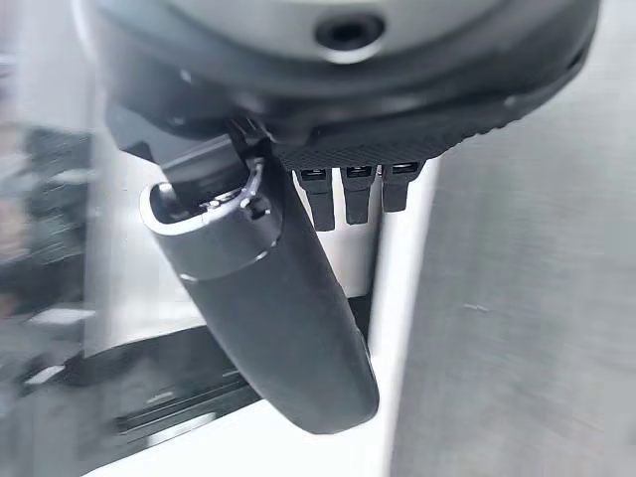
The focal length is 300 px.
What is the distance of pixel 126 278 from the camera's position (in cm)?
30.5

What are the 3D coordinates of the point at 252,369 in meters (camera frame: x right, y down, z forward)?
(-0.018, 0.034, 0.083)

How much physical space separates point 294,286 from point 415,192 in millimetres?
566

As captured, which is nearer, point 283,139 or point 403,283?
point 283,139

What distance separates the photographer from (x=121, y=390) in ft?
1.036

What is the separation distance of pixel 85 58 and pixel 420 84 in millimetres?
335

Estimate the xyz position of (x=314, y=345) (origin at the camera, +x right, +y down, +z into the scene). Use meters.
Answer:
(-0.001, 0.027, 0.083)

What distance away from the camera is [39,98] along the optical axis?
0.243 meters

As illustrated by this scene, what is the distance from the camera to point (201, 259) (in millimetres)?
64

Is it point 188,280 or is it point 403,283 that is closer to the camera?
point 188,280

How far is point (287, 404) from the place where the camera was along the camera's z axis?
9.3 centimetres

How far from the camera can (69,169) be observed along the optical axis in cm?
26.3

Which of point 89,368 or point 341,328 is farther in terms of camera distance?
point 89,368

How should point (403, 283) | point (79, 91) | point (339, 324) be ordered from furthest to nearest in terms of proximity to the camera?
point (403, 283)
point (79, 91)
point (339, 324)

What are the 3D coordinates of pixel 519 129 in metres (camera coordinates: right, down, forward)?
(0.340, -0.201, 0.503)

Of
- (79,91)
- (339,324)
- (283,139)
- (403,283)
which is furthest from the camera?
(403,283)

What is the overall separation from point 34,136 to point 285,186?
0.979ft

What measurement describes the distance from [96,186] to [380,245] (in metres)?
0.416

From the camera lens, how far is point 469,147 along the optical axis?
0.566 m

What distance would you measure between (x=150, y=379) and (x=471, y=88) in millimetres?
394

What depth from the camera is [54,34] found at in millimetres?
241

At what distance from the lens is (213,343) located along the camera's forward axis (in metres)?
0.377

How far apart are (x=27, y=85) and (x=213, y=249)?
1.000ft
